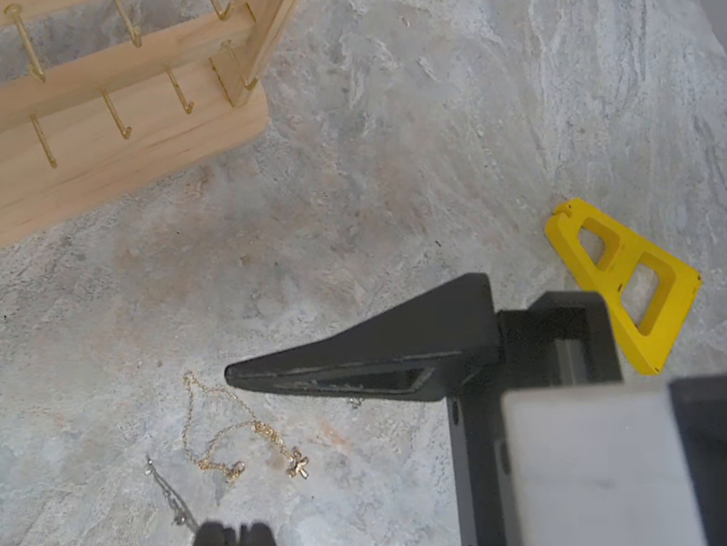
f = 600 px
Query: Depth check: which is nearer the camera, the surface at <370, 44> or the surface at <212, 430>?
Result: surface at <212, 430>
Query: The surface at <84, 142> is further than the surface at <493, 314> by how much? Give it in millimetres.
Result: 170
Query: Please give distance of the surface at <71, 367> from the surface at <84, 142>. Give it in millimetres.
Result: 131
